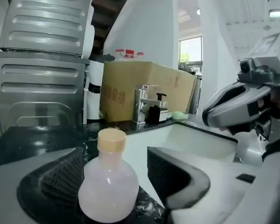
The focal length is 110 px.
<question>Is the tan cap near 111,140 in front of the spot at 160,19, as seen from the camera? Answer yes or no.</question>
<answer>Yes</answer>
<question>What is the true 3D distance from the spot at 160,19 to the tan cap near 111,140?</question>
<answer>About 140.2 cm</answer>
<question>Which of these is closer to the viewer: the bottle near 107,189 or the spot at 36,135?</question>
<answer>The bottle near 107,189</answer>
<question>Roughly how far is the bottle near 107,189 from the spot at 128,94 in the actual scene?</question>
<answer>About 52.6 cm</answer>
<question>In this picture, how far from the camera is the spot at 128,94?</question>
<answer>About 61.0 cm</answer>
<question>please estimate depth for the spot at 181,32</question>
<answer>About 344.5 cm</answer>
